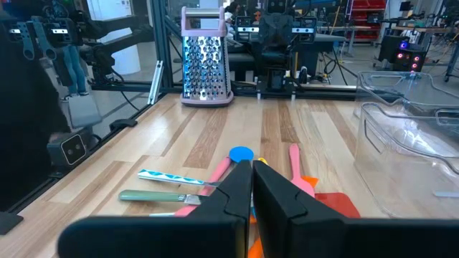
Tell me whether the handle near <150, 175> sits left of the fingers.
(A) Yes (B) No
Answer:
A
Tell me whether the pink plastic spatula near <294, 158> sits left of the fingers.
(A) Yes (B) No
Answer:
B
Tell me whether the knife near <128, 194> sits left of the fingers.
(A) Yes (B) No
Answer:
A
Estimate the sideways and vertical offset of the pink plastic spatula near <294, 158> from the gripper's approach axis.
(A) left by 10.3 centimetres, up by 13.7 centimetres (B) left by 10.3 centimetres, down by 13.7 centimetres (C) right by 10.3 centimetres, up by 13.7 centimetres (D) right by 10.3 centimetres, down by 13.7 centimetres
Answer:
D
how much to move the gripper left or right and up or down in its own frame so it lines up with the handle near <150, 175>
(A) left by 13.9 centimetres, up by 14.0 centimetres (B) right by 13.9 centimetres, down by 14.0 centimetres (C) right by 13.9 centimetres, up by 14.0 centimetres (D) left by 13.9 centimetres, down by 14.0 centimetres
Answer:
D
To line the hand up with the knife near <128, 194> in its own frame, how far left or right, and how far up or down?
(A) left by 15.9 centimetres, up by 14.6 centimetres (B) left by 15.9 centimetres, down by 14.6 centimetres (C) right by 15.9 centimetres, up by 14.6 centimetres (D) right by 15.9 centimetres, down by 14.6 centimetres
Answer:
B
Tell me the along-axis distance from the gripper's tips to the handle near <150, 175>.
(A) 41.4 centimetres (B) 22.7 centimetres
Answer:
B
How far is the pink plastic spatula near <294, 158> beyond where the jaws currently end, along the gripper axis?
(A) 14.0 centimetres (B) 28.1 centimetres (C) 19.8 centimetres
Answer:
B
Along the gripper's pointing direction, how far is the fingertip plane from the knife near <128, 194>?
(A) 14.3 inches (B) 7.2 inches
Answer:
B
